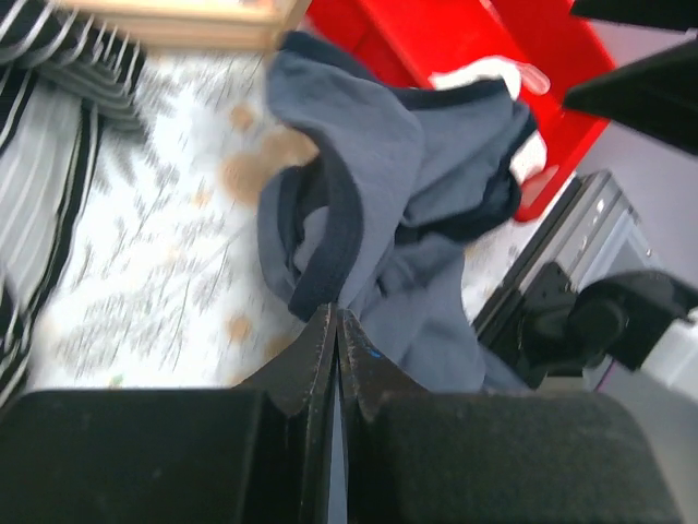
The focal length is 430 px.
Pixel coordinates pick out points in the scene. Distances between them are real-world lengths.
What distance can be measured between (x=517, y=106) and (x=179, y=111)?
0.264m

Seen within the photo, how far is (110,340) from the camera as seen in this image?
27.6 centimetres

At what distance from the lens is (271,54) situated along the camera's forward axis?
1.214 feet

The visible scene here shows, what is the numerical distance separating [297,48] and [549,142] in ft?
1.224

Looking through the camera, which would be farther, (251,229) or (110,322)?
(251,229)

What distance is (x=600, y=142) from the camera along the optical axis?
570 millimetres

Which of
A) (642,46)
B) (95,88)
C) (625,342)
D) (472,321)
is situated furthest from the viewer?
(642,46)

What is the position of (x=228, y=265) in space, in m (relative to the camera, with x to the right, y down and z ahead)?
(-0.084, 0.000, 0.322)

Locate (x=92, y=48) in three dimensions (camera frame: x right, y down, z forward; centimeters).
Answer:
(-13.6, -11.9, 23.2)

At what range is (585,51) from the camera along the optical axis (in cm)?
50.2

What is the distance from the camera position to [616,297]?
33.7 cm

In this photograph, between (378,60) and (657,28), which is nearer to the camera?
(657,28)

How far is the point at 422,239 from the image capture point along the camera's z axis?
0.306 meters

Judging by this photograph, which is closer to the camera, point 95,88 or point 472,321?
point 95,88

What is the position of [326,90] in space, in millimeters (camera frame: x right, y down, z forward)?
(-9, -110, 266)

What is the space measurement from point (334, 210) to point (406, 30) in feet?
1.103

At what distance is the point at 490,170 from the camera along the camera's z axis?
1.048 ft

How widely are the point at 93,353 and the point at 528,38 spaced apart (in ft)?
1.911

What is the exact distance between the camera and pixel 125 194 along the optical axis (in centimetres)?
29.9

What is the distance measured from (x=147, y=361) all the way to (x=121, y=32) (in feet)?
0.753

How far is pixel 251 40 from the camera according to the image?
351 millimetres

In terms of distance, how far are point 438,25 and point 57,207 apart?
436mm

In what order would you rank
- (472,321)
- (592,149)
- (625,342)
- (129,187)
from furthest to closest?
(592,149) > (472,321) > (625,342) > (129,187)
